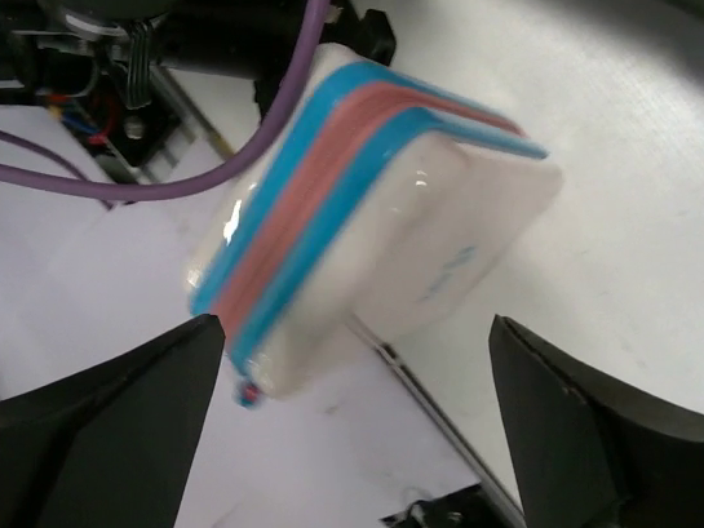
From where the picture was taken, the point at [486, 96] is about 34.5 cm away.
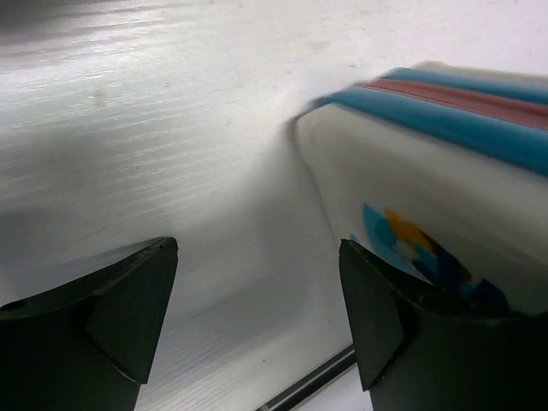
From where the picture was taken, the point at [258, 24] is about 14.3 cm away.
